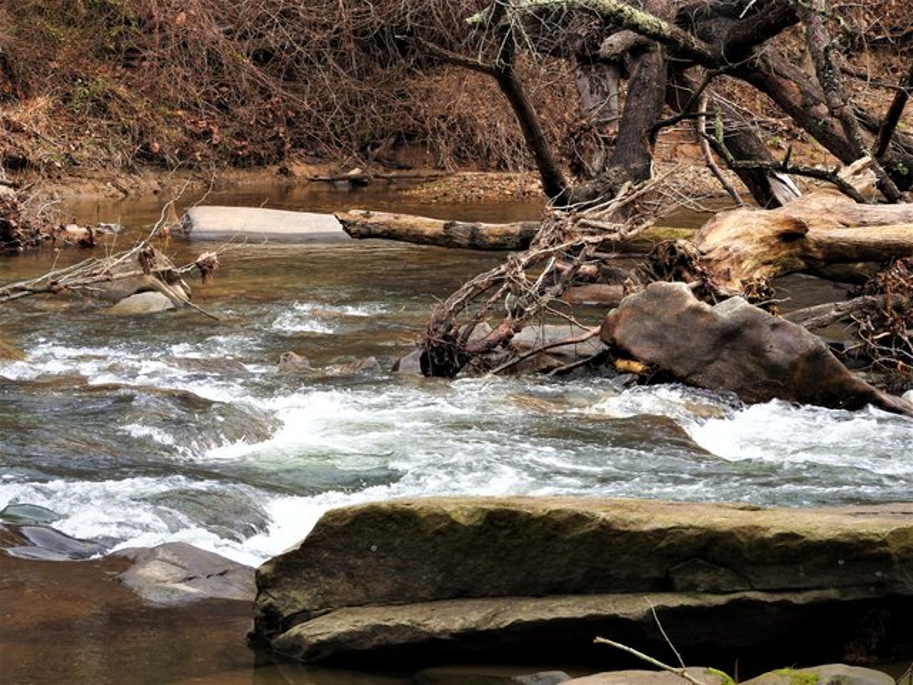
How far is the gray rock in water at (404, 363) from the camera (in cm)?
1737.4
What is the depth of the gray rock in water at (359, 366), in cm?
1725.8
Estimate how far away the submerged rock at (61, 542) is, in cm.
992.4
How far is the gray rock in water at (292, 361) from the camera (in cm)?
1751.2
